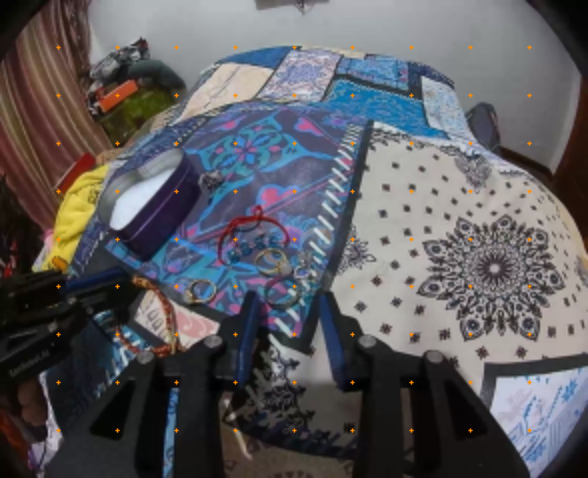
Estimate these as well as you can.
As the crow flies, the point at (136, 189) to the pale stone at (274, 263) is 15 centimeters.
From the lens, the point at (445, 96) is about 38 centimeters away.
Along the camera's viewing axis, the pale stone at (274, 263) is 14 centimeters out.
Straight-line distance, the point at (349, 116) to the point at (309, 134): 7 centimeters.
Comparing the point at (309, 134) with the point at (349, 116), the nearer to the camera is the point at (309, 134).
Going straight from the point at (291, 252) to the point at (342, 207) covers 5 centimeters.
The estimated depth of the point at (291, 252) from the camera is 15 centimeters.
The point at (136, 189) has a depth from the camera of 18 centimeters.
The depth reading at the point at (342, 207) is 16 centimeters.
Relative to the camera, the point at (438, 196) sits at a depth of 15 centimeters.
